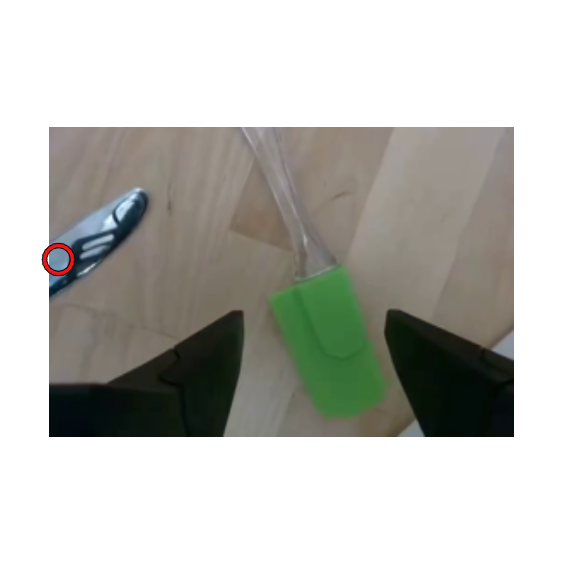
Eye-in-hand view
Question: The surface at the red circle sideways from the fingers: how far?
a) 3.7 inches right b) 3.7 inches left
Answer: b) 3.7 inches left

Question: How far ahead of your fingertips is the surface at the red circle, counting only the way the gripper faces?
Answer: 0.3 inches.

